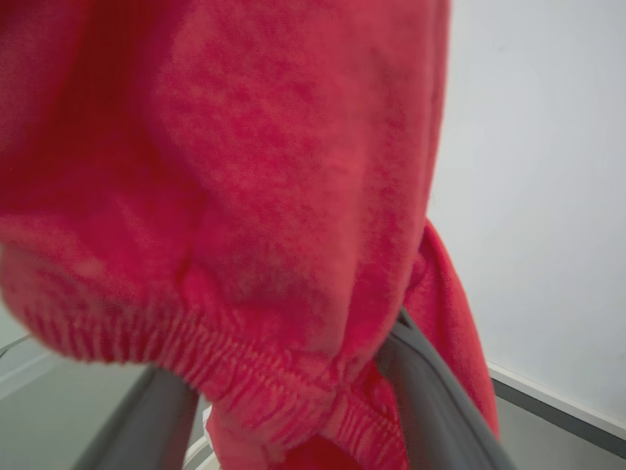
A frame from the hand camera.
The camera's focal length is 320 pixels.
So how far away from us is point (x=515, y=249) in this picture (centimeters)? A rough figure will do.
Its depth is about 54 centimeters.
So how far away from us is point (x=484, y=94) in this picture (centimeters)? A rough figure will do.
Its depth is about 49 centimeters.
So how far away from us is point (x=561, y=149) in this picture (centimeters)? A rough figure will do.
Its depth is about 45 centimeters.
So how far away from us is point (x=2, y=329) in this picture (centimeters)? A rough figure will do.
Its depth is about 54 centimeters.
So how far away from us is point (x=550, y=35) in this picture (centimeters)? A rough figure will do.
Its depth is about 42 centimeters.
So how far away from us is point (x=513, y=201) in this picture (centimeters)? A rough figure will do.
Its depth is about 51 centimeters.
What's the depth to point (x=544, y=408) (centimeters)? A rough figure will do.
Estimated at 57 centimeters.
